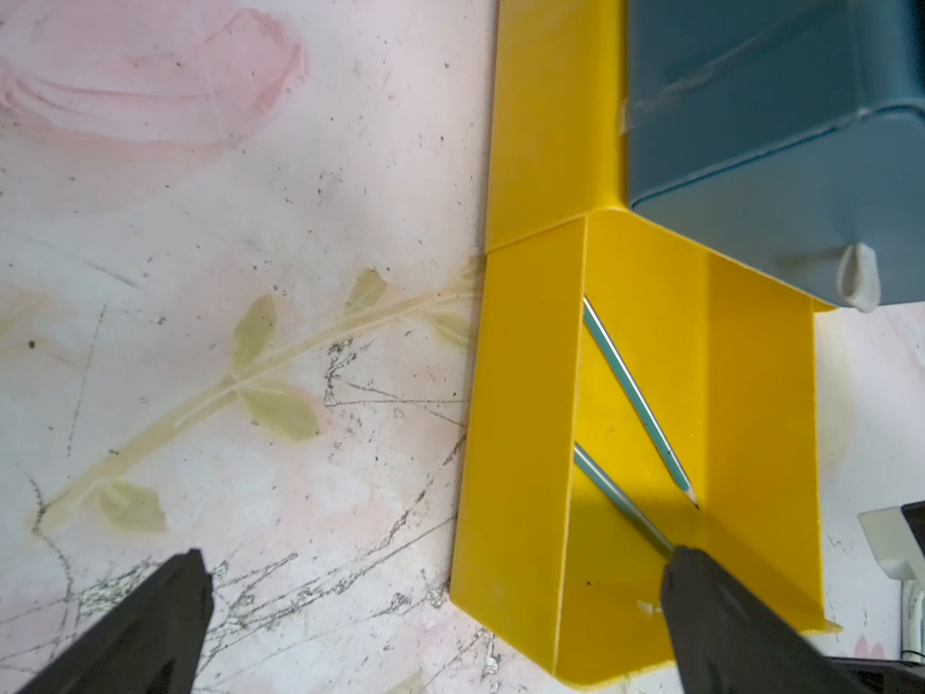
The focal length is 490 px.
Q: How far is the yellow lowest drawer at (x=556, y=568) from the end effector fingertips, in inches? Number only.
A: 2.9
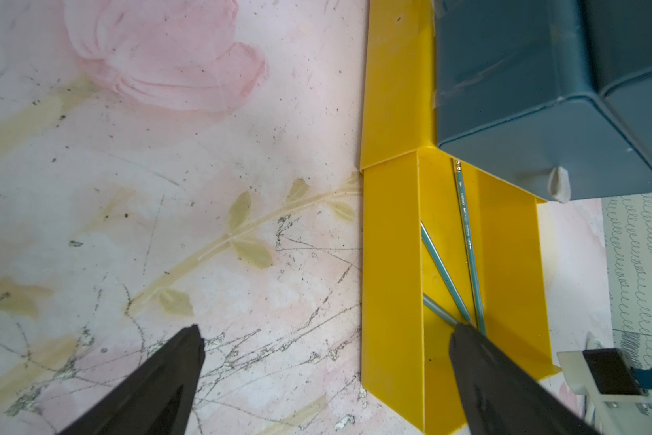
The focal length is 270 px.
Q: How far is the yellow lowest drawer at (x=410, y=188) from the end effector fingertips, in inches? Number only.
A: 4.6
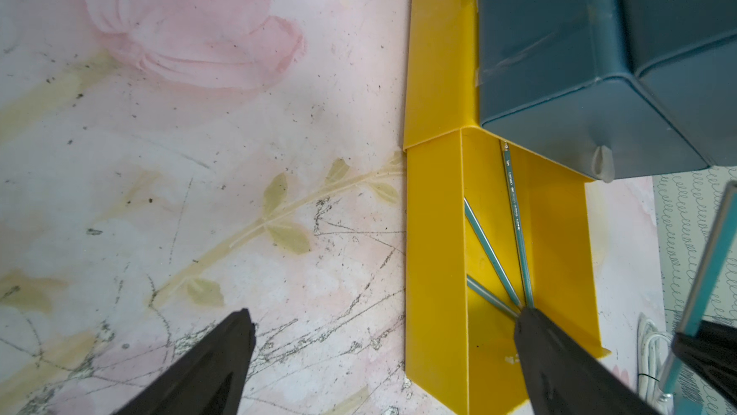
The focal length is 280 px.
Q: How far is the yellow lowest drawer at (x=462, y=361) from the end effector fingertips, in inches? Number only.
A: 3.9
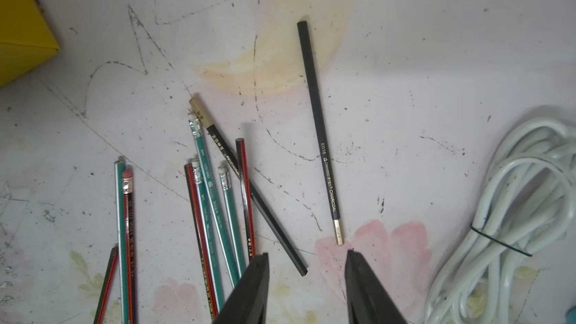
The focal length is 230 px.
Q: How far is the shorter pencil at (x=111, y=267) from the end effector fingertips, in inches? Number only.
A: 9.7
